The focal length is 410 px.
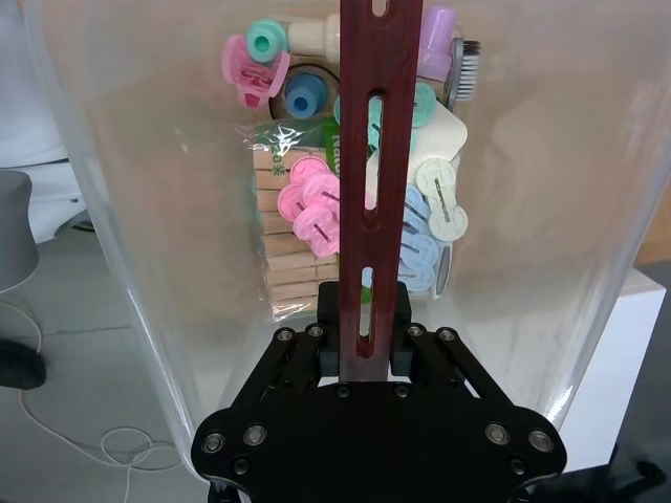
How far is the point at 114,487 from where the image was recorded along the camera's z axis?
1274 millimetres

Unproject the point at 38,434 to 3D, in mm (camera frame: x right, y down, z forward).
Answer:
(-822, 508, 1135)

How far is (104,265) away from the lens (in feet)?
2.985

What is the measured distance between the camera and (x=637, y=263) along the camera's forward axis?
45.2cm

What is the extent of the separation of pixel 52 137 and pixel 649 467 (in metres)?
1.979

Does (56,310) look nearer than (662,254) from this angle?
No

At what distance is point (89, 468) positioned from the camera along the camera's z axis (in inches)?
48.16

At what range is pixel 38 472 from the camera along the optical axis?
1207 mm

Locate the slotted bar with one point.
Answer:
[379,126]

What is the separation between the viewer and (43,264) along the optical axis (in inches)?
35.10

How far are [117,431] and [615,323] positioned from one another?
4.080 ft

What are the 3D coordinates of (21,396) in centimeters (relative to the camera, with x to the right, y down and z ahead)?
(-81.4, 37.7, 106.3)

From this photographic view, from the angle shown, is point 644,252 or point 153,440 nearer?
point 644,252

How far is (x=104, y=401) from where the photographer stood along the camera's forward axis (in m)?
1.102

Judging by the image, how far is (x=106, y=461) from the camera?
3.980ft

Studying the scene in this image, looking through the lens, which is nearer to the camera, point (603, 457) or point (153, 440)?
point (603, 457)

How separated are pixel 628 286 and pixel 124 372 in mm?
1096

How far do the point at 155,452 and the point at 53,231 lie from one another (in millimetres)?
863
